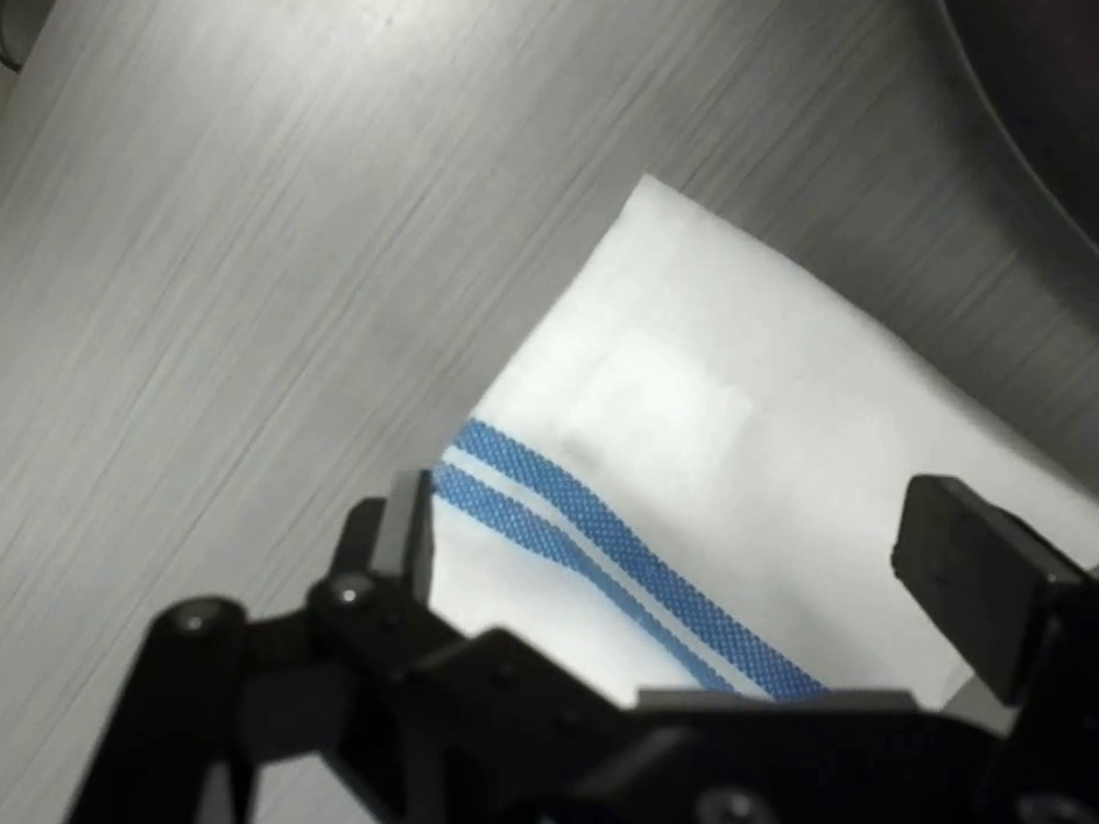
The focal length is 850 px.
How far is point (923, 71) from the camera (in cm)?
20.3
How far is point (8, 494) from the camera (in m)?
0.274
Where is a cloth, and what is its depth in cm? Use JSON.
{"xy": [747, 368], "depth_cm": 20.9}
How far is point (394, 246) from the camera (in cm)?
23.3
